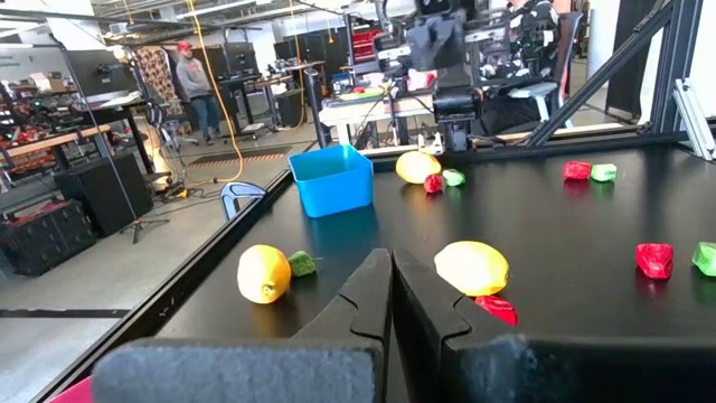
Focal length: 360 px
From the camera's view, would pushing the yellow lemon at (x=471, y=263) on its left side make it slide toward the red pepper at (x=655, y=253)? Answer: yes
Does nudging the red pepper at (x=655, y=253) toward the left edge of the picture mean closing in on the yellow lemon sideways? Answer: yes
